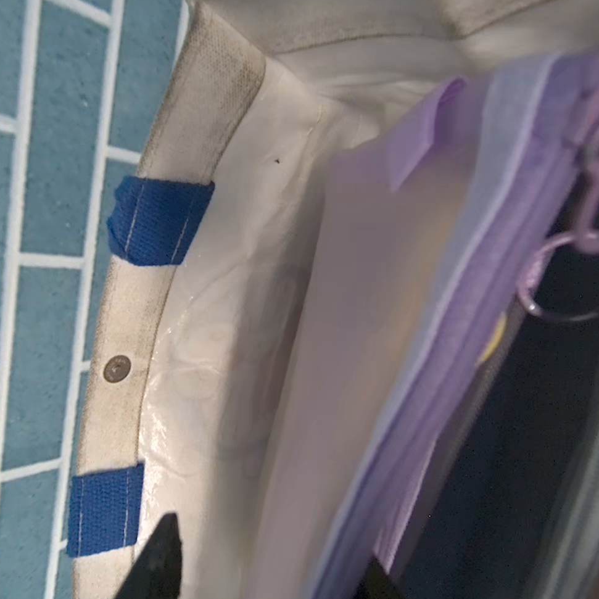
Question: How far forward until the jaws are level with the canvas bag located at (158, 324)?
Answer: 11.0 cm

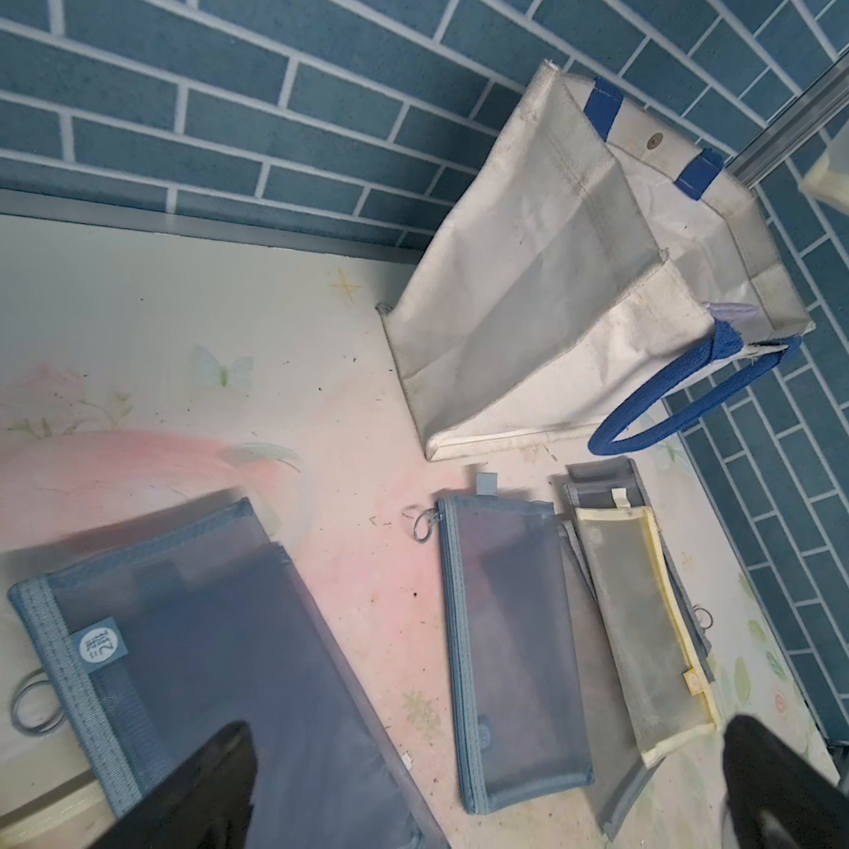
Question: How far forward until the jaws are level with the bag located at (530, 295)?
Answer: 29.6 cm

